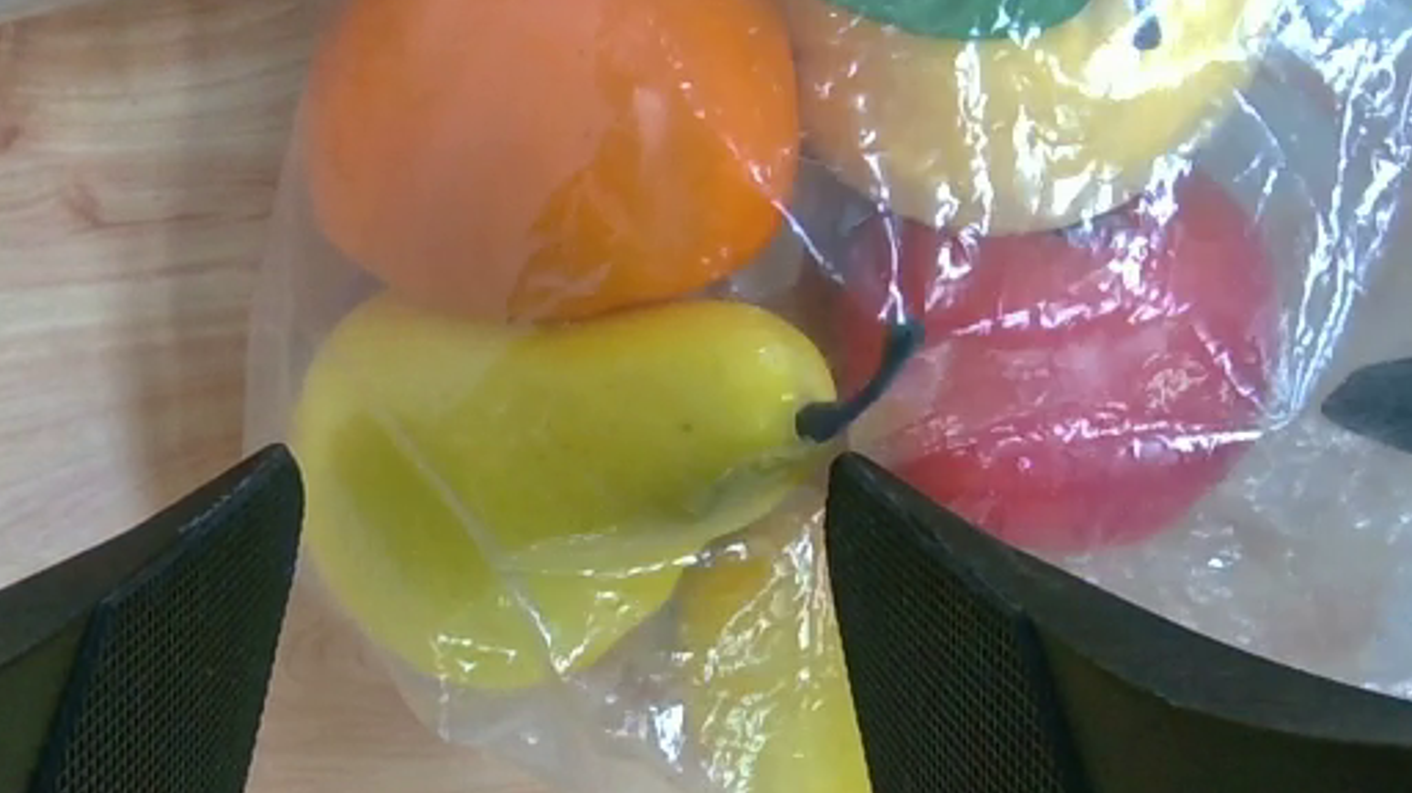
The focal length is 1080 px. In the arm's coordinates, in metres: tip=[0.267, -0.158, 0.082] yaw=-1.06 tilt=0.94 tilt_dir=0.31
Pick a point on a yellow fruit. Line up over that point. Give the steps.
Yellow fruit: pixel (516, 485)
Spot straight below the gripper: (559, 491)
Error right in the picture ≈ -0.004 m
Error up in the picture ≈ 0.000 m
Picture right, in the arm's axes = (cos(yaw), sin(yaw)) = (cos(-1.06), sin(-1.06)) = (0.489, -0.872)
Picture up, in the arm's axes = (-sin(yaw), cos(yaw)) = (0.872, 0.489)
Move = error right × picture right + error up × picture up = -0.004 × (0.489, -0.872) + 0.000 × (0.872, 0.489) = (-0.002, 0.003) m
Goal = tip + move = (0.267, -0.158) + (-0.002, 0.003) = (0.265, -0.155) m
Length of the move = √((-0.002)² + 0.003²) = 0.004 m
Lined up to begin with (within 0.02 m)? 0.004 < 0.02, so yes
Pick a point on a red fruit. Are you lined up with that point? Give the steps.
Red fruit: pixel (1085, 389)
Spot straight below the gripper: (559, 491)
Error right in the picture ≈ 0.077 m
Error up in the picture ≈ 0.014 m
Picture right, in the arm's axes = (cos(yaw), sin(yaw)) = (cos(-1.06), sin(-1.06)) = (0.489, -0.872)
Picture up, in the arm's axes = (-sin(yaw), cos(yaw)) = (0.872, 0.489)
Move = error right × picture right + error up × picture up = 0.077 × (0.489, -0.872) + 0.014 × (0.872, 0.489) = (0.050, -0.060) m
Goal = tip + move = (0.267, -0.158) + (0.050, -0.060) = (0.317, -0.218) m
Length of the move = √(0.050² + (-0.060)²) = 0.078 m
Lined up (within 0.02 m)? 0.078 ≥ 0.02, so no
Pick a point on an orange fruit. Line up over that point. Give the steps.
Orange fruit: pixel (554, 128)
Spot straight below the gripper: (559, 491)
Error right in the picture ≈ -0.002 m
Error up in the picture ≈ 0.049 m
Picture right, in the arm's axes = (cos(yaw), sin(yaw)) = (cos(-1.06), sin(-1.06)) = (0.489, -0.872)
Picture up, in the arm's axes = (-sin(yaw), cos(yaw)) = (0.872, 0.489)
Move = error right × picture right + error up × picture up = -0.002 × (0.489, -0.872) + 0.049 × (0.872, 0.489) = (0.042, 0.026) m
Goal = tip + move = (0.267, -0.158) + (0.042, 0.026) = (0.309, -0.132) m
Length of the move = √(0.042² + 0.026²) = 0.049 m
Lined up to begin with (within 0.02 m)? 0.049 ≥ 0.02, so no
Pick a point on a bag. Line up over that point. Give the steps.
Bag: pixel (901, 67)
Spot straight below the gripper: (559, 491)
Error right in the picture ≈ 0.043 m
Error up in the picture ≈ 0.058 m
Picture right, in the arm's axes = (cos(yaw), sin(yaw)) = (cos(-1.06), sin(-1.06)) = (0.489, -0.872)
Picture up, in the arm's axes = (-sin(yaw), cos(yaw)) = (0.872, 0.489)
Move = error right × picture right + error up × picture up = 0.043 × (0.489, -0.872) + 0.058 × (0.872, 0.489) = (0.072, -0.009) m
Goal = tip + move = (0.267, -0.158) + (0.072, -0.009) = (0.339, -0.167) m
Length of the move = √(0.072² + (-0.009)²) = 0.073 m
Lined up to begin with (within 0.02 m)? 0.073 ≥ 0.02, so no
